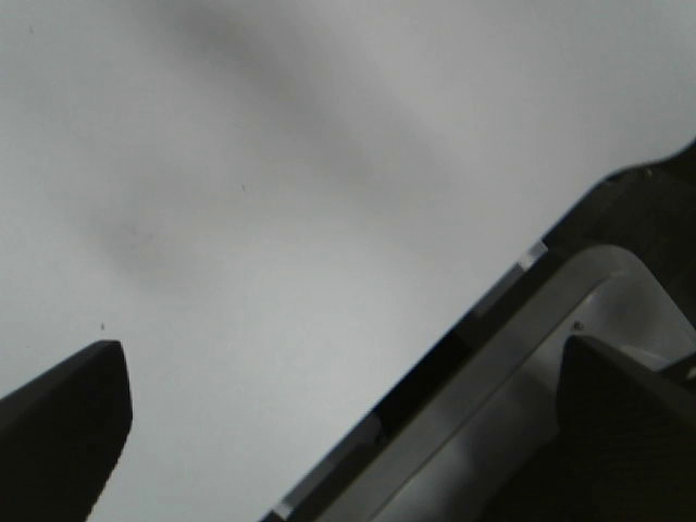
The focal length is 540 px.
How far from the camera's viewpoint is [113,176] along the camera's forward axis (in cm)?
24.0

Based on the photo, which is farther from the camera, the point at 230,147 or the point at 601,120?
the point at 601,120

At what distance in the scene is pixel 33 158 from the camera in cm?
23.0

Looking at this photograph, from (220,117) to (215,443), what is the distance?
157mm

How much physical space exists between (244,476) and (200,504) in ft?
0.079

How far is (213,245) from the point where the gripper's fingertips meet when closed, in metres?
0.150

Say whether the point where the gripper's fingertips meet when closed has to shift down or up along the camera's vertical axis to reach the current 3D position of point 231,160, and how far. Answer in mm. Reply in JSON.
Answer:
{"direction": "up", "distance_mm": 68}

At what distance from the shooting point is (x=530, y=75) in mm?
279

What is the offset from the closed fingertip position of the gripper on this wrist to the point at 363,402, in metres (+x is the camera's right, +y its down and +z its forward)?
(0.009, 0.055, 0.159)

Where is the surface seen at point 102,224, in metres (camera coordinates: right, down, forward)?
(-0.108, -0.006, 0.240)

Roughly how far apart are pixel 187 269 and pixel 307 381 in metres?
0.082

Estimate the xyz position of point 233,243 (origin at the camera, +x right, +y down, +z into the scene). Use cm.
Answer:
(-5.4, 0.3, 25.6)

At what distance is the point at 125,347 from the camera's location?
0.250m

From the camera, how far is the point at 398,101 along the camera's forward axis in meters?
0.265

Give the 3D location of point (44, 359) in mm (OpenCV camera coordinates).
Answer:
(-133, 54, 239)

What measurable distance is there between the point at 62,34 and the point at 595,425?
0.242m

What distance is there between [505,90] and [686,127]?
4.53 inches

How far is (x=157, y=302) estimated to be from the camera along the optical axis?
0.250m

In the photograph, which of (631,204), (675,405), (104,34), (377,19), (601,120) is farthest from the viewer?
(631,204)

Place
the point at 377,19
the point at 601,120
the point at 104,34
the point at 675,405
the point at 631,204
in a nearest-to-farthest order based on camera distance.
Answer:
1. the point at 675,405
2. the point at 104,34
3. the point at 377,19
4. the point at 601,120
5. the point at 631,204

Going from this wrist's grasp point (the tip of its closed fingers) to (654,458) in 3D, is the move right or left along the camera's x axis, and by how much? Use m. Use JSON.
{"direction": "right", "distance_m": 0.051}

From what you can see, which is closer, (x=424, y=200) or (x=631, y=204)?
(x=424, y=200)

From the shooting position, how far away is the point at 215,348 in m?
0.259

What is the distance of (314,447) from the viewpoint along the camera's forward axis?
0.278 metres

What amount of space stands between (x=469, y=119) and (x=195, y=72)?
0.135 meters

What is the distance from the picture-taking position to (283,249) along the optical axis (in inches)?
10.29
